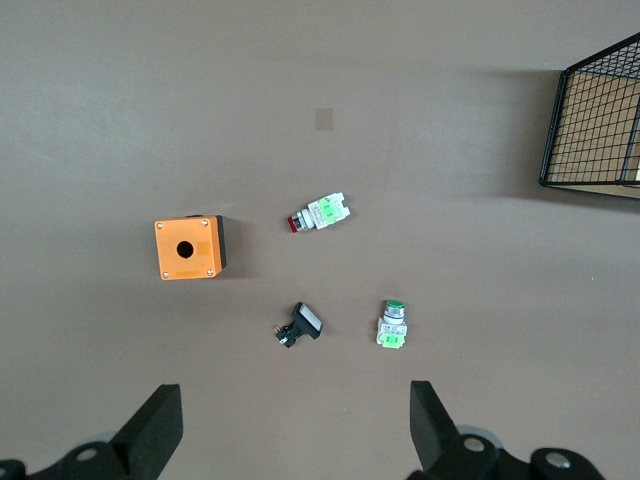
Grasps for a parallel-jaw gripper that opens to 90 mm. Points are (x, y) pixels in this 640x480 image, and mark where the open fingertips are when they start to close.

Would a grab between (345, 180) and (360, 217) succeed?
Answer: No

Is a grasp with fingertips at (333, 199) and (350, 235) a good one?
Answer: No

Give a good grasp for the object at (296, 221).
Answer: [[310, 195], [325, 232]]

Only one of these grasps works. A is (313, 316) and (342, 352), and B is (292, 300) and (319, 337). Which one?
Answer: B

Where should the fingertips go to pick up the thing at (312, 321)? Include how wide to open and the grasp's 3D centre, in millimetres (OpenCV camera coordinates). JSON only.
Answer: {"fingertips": [[295, 292], [319, 344]], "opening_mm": 87, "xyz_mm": [-22, 108, 566]}

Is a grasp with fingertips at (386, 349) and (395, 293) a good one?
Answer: Yes

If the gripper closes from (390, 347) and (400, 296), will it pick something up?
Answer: Yes

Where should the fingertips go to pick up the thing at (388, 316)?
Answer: [[371, 319], [409, 323]]

